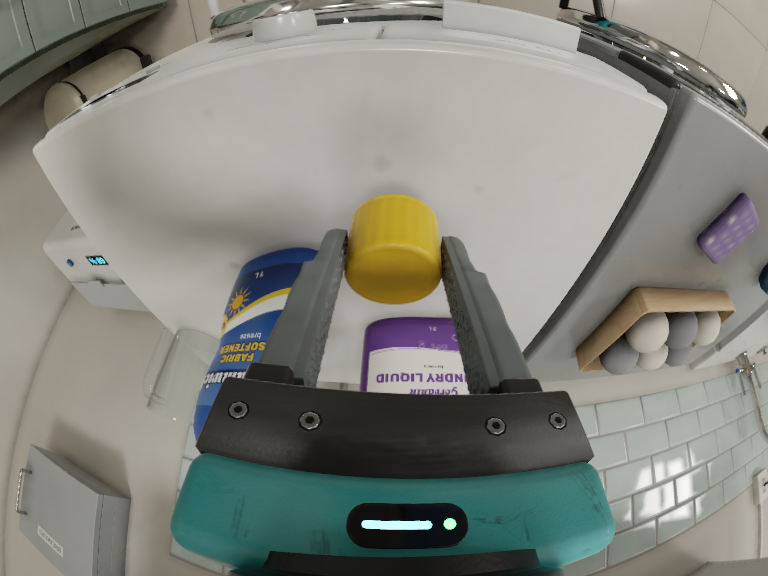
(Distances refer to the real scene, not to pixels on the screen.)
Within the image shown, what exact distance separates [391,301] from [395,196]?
5.6 centimetres

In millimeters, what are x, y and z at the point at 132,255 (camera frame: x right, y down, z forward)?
(-311, -40, 299)

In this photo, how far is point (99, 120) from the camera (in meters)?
0.158

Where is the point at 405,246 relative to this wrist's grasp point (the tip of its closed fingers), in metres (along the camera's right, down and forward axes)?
(0.004, 0.004, -0.031)

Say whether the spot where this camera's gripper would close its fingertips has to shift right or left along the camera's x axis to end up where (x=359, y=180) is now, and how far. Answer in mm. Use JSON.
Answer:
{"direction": "left", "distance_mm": 23}

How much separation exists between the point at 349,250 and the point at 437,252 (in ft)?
0.138

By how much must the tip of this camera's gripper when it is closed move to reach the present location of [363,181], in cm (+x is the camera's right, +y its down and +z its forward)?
(-2.1, -5.7, 5.7)

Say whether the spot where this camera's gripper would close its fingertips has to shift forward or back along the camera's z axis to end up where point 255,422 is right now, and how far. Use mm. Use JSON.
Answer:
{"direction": "back", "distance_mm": 113}

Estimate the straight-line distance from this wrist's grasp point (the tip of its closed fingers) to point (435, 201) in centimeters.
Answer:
8.9

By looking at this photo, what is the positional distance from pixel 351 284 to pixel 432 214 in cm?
5.6

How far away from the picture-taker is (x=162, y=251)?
0.293 m

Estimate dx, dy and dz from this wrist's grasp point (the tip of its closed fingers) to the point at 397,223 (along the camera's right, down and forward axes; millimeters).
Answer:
(1, -7, -24)

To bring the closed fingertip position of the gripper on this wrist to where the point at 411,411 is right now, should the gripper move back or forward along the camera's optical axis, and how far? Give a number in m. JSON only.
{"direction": "back", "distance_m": 0.107}

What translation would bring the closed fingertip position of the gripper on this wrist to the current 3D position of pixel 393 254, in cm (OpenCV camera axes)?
(-0.1, 0.7, -2.7)

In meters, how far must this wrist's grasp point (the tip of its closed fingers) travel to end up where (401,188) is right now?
0.081

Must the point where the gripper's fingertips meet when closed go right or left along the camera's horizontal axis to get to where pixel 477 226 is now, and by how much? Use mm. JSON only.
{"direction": "right", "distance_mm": 74}

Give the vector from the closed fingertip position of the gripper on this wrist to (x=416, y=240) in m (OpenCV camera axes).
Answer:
(0.009, 0.001, -0.028)

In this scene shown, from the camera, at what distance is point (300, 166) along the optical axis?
213 millimetres

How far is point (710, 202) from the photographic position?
0.186 metres

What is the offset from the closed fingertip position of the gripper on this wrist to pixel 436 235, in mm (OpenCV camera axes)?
(21, -4, -12)
